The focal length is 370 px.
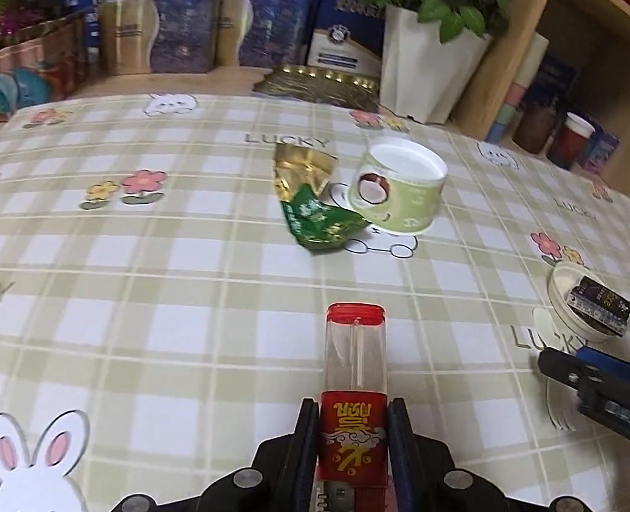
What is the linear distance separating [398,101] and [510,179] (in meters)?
0.235

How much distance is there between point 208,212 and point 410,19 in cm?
42.3

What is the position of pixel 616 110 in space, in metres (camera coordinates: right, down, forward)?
(0.698, -0.390, 0.628)

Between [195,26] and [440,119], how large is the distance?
1.546 ft

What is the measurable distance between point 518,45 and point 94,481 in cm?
67.7

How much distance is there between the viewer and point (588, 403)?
139 millimetres

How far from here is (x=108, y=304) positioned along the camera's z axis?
214mm

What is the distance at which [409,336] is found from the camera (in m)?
0.234

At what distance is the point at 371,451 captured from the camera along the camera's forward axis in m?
0.107

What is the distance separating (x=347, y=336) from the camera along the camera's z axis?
0.136m

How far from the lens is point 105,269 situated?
234 millimetres

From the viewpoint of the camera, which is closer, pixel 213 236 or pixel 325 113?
pixel 213 236

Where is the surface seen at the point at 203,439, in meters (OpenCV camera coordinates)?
(-0.059, 0.090, 0.166)

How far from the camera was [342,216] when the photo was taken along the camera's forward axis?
279 millimetres

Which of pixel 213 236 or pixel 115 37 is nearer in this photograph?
pixel 213 236

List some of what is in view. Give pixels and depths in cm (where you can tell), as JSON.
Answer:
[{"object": "green-gold wrapper", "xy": [314, 201], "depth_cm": 27.5}, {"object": "clear plastic bottle", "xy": [355, 389]}, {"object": "wooden shelf", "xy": [627, 31]}, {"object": "green paper cup", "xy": [402, 185], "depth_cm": 28.3}, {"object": "green checked cloth", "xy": [111, 286], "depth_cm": 22.5}]

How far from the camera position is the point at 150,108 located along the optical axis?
0.427m

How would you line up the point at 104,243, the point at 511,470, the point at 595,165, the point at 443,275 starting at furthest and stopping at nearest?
1. the point at 595,165
2. the point at 443,275
3. the point at 104,243
4. the point at 511,470
